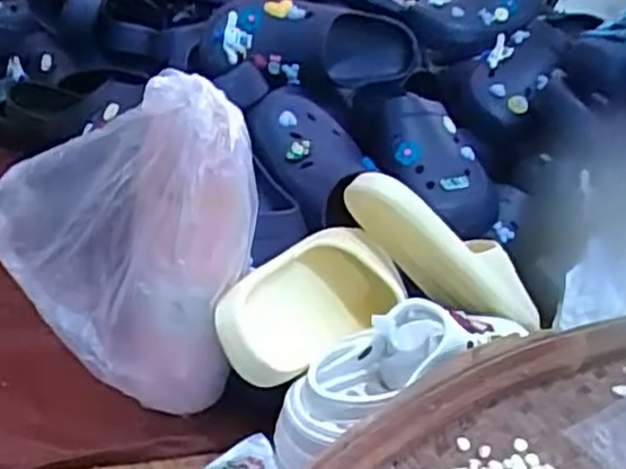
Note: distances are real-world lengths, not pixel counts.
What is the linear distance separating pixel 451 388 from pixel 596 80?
540 millimetres

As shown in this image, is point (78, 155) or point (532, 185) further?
point (532, 185)

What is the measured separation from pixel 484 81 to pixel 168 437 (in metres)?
0.646

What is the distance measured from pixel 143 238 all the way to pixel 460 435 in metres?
0.273

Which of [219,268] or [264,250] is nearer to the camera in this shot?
[219,268]

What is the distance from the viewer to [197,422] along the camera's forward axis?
1.986ft

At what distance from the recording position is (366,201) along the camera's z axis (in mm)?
663

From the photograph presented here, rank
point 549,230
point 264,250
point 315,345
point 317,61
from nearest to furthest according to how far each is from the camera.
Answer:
point 315,345, point 264,250, point 549,230, point 317,61

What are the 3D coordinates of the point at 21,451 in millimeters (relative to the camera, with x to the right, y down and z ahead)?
(-207, 155, 550)

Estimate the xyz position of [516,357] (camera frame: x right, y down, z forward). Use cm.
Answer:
(15.7, 9.5, 57.6)

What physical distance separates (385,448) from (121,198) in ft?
0.823

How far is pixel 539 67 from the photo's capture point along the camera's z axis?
0.993 metres

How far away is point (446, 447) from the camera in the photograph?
1.798 feet

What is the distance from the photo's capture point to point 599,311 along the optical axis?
2.233 ft

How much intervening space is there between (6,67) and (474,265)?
80.6cm

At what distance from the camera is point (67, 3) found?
104.1 centimetres

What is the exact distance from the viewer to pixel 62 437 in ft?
1.846

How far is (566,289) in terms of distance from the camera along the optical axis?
728mm

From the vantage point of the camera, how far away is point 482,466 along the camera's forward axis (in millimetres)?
536

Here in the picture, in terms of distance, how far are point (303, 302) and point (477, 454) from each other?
0.575 ft

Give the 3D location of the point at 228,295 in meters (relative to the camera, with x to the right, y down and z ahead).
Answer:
(-0.061, 0.044, 0.549)

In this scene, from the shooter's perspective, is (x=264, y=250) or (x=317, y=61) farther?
(x=317, y=61)

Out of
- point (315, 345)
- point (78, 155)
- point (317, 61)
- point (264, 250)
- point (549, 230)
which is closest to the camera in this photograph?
point (78, 155)
